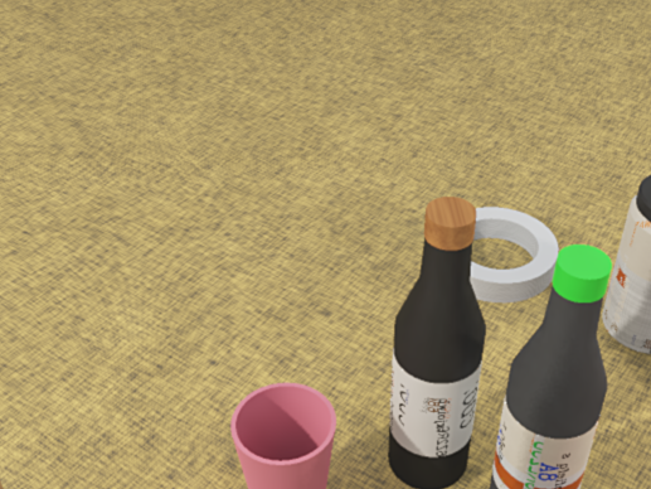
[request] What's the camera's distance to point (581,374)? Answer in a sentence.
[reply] Seen from the camera, point (581,374) lies at a depth of 0.512 metres.
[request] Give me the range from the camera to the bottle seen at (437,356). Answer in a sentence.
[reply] The z-distance from the camera to the bottle seen at (437,356) is 0.556 metres.
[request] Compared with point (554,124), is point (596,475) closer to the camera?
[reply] yes
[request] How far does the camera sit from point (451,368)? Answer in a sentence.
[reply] From where the picture was taken, point (451,368) is about 0.563 metres away.
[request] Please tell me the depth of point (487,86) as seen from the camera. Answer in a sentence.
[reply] Relative to the camera, point (487,86) sits at a depth of 1.101 metres.
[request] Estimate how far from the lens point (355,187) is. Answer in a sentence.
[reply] From the lens, point (355,187) is about 0.939 metres away.
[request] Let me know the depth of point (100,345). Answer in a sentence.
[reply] The camera sees point (100,345) at a depth of 0.765 metres.
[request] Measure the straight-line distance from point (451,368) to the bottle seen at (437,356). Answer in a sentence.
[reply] A string stretched from point (451,368) to the bottle seen at (437,356) would measure 0.015 metres.
